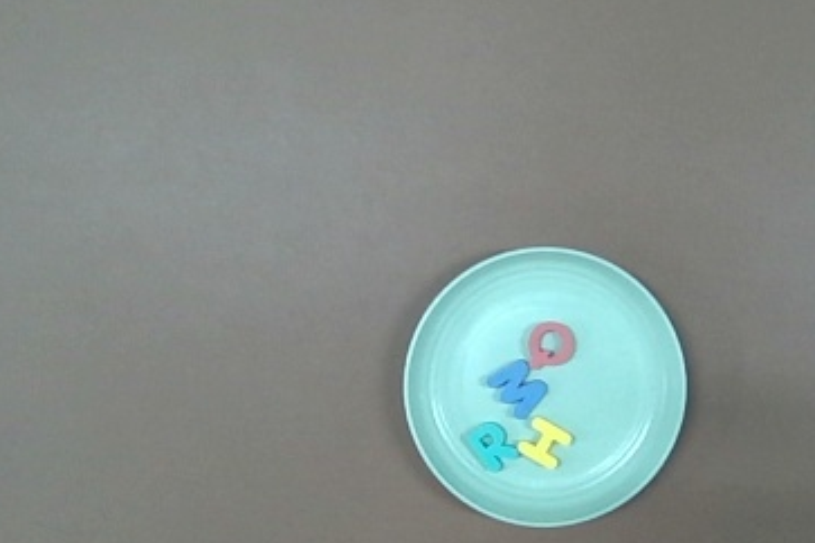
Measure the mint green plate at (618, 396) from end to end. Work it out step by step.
Physical span ~ 19.9 cm
Endpoints: (405, 387), (685, 387)
Apparent span = 685 - 405 = 280 px
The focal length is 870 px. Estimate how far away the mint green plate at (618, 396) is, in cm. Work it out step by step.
Depth = focal length * physical span / apparent span = 870 * 19.9 / 280 = 61.8 cm
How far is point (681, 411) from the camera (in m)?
0.614
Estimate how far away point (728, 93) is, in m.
0.621
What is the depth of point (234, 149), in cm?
62.7
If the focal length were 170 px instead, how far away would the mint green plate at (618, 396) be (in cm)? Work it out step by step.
Depth = focal length * physical span / apparent span = 170 * 19.9 / 280 = 12.1 cm
